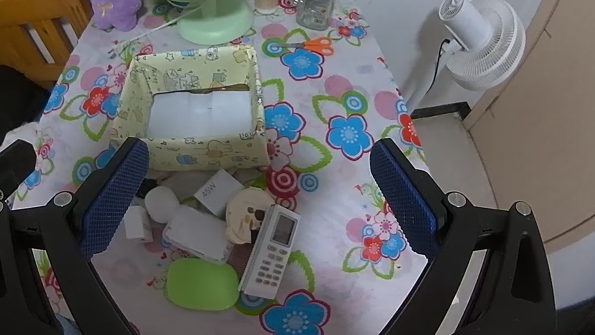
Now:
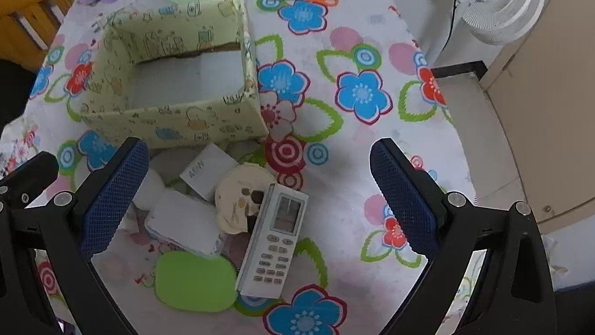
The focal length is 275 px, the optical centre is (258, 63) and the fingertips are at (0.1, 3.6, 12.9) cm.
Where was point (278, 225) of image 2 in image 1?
[276, 238]
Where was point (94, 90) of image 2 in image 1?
[122, 117]
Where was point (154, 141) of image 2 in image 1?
[172, 165]
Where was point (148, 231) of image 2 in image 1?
[164, 240]
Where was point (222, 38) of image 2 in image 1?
[233, 80]
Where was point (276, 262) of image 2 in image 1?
[273, 267]
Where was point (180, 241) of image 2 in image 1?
[194, 248]
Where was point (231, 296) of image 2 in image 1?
[234, 297]
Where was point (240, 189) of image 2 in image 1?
[247, 207]
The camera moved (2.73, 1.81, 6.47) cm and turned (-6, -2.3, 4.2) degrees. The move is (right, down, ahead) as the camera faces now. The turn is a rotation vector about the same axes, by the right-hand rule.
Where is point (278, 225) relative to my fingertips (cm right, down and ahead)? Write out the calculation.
Same point in image 1: (276, 238)
Lens distortion: too large to triangulate
Depth by eye ≈ 23.1 cm
Right of the camera ≈ 1.9 cm
Down from the camera ≈ 15.6 cm
From the fingertips = (right, down, depth) - fingertips = (1.9, 15.6, 23.1) - (0.1, 3.6, 12.9) = (1.8, 12.0, 10.2) cm
Would the fingertips close on that exact spot? no
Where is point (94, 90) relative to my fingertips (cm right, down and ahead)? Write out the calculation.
Same point in image 1: (122, 117)
Lens distortion: too large to triangulate
Depth by eye ≈ 27.8 cm
Right of the camera ≈ -19.1 cm
Down from the camera ≈ 3.2 cm
From the fingertips = (right, down, depth) - fingertips = (-19.1, 3.2, 27.8) - (0.1, 3.6, 12.9) = (-19.2, -0.4, 14.9) cm
Would the fingertips close on that exact spot? no
